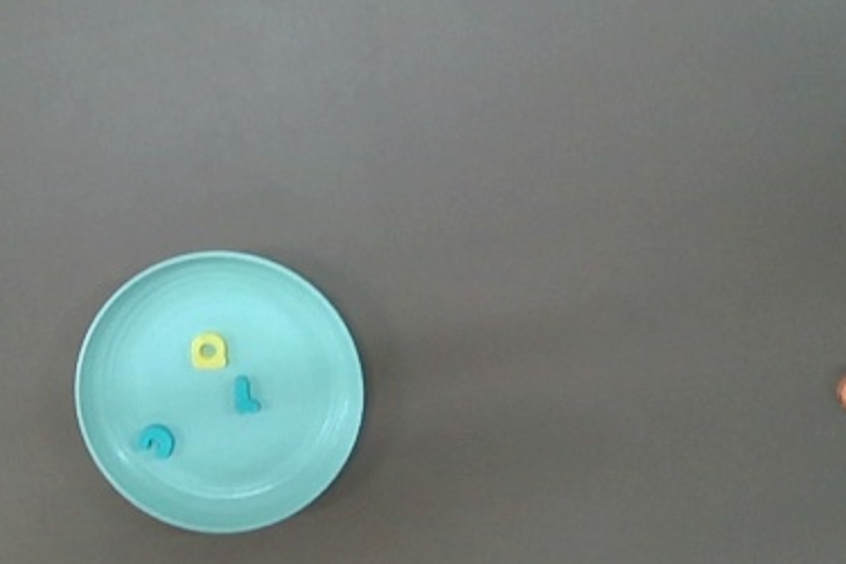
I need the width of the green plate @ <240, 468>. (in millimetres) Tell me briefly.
From the image, the width of the green plate @ <240, 468> is estimated at 197 mm.
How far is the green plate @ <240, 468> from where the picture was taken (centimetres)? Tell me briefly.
From the lens, the green plate @ <240, 468> is about 62.5 cm away.
